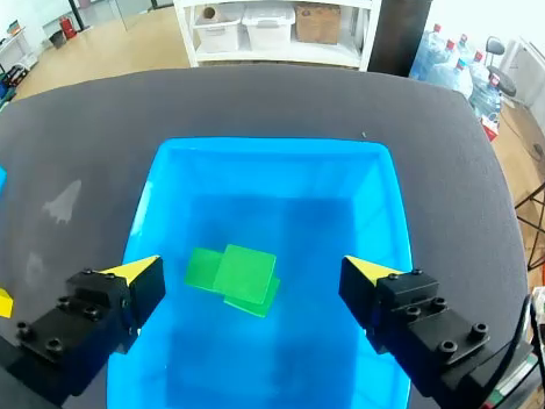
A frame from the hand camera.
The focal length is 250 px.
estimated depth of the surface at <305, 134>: 25.8 cm.
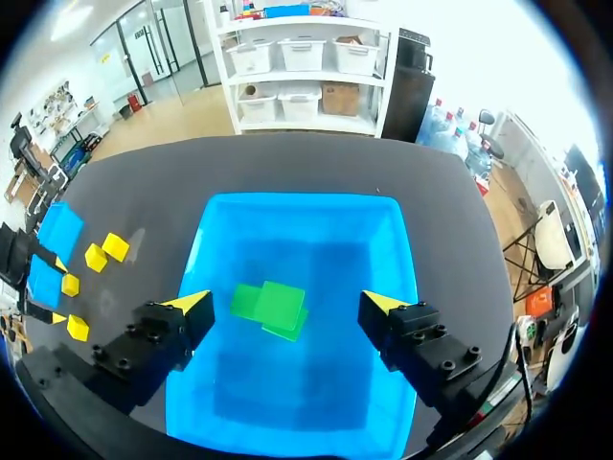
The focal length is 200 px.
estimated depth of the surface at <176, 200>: 27.5 cm.
